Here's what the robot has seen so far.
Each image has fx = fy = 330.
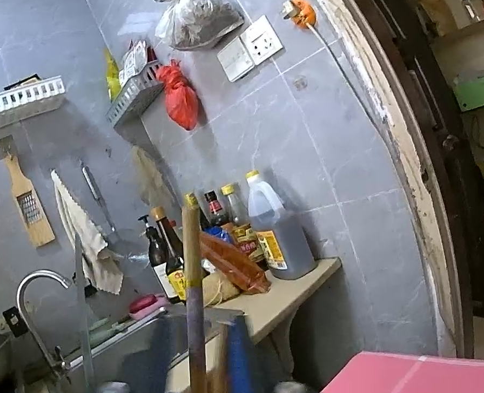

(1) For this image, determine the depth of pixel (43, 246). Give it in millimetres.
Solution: 798
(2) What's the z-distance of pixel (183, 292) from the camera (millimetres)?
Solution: 811
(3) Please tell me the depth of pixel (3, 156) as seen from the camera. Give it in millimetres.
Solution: 776
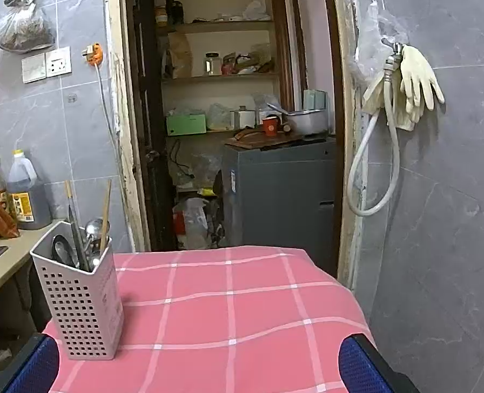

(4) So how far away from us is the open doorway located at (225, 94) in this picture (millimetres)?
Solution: 2184
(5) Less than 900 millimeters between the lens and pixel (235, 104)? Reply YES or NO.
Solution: NO
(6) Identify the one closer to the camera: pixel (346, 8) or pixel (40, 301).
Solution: pixel (40, 301)
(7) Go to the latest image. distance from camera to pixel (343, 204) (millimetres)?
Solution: 1082
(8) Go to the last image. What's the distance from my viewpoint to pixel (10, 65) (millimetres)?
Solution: 806
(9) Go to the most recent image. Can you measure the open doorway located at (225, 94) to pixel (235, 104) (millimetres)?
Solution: 96
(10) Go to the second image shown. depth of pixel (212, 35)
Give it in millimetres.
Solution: 2090
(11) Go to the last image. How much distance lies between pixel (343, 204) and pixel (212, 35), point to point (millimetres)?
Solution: 1604
